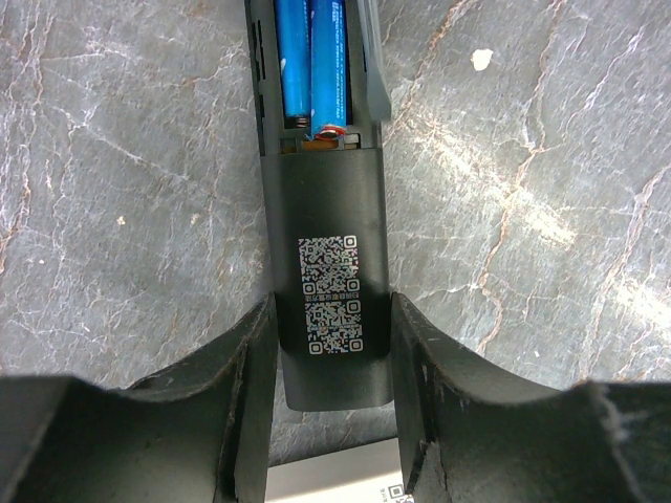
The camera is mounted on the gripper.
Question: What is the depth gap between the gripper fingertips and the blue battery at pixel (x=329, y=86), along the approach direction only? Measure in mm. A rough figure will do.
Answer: ~35 millimetres.

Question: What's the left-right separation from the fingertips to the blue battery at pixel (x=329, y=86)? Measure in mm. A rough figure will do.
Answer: Left: 1 millimetre.

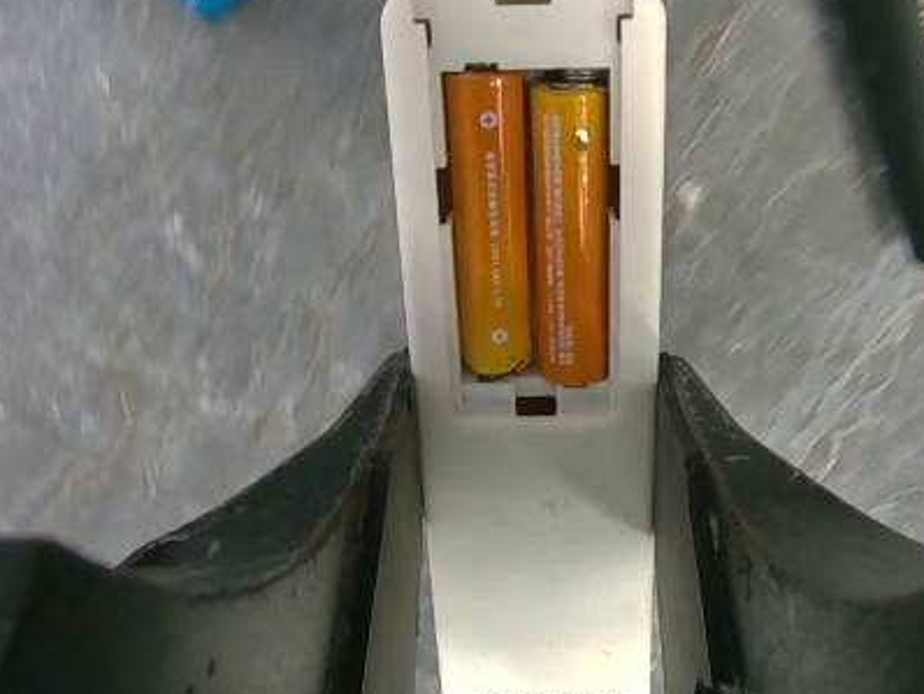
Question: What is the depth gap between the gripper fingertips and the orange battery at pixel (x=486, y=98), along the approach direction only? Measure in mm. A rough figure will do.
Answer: ~11 millimetres.

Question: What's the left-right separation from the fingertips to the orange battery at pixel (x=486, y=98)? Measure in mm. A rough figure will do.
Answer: Left: 7 millimetres.

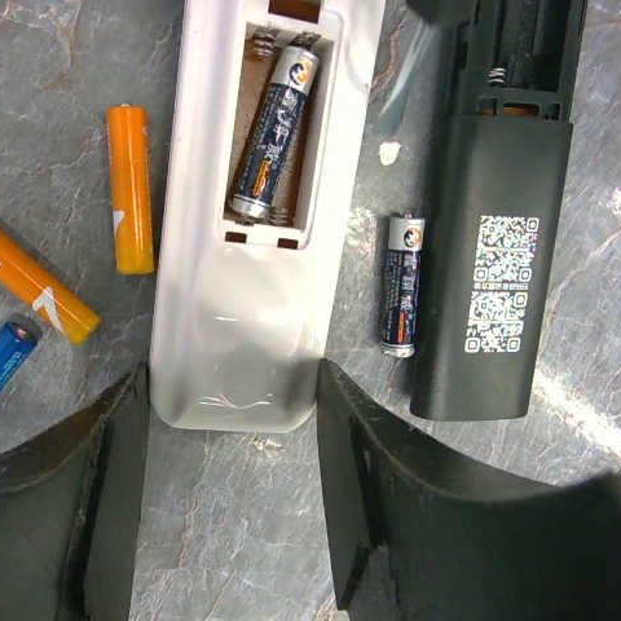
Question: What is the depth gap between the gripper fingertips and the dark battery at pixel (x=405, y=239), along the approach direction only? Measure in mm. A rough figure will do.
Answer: ~29 millimetres.

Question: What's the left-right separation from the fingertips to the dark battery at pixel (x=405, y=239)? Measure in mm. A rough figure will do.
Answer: Right: 50 millimetres.

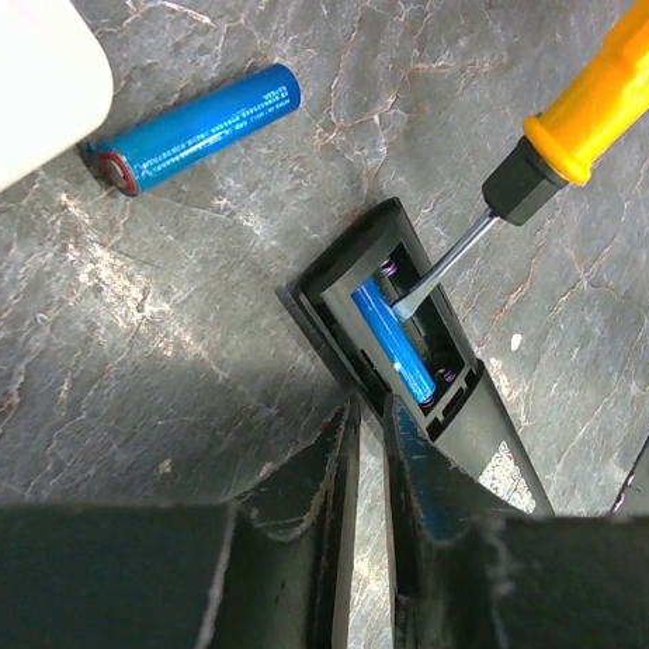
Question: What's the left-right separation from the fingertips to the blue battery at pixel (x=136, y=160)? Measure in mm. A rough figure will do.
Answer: Left: 39 millimetres.

